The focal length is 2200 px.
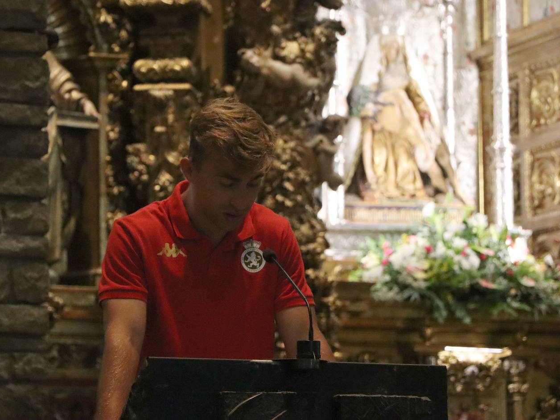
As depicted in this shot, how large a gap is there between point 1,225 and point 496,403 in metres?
6.77

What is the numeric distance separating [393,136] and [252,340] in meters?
14.2

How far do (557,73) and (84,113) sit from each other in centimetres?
904

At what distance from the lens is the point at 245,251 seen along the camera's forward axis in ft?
17.3

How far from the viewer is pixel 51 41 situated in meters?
7.70

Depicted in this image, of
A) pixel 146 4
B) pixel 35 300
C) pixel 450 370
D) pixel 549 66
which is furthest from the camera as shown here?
pixel 549 66

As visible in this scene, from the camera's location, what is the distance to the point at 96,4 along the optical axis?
9.88m

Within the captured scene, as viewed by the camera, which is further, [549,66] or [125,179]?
[549,66]

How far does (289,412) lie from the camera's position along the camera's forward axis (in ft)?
13.2

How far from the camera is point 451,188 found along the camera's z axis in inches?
759

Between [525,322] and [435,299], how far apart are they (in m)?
0.85

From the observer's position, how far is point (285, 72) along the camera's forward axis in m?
9.41

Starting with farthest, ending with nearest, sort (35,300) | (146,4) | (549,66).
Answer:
(549,66)
(146,4)
(35,300)

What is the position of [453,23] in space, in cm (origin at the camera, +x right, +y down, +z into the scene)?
(157, -168, 1993)

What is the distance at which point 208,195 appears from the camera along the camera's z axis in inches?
198

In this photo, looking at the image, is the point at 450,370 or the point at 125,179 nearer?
the point at 125,179

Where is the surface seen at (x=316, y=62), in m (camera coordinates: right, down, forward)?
(0.16, -0.64, 9.62)

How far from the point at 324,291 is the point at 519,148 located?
920 centimetres

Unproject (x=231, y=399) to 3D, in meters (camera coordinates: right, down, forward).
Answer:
(-0.09, 0.34, 3.97)

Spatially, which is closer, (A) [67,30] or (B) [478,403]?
(A) [67,30]

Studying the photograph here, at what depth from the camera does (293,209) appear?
31.0 ft

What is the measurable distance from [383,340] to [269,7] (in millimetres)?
3883

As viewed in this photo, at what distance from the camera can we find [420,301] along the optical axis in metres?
13.1
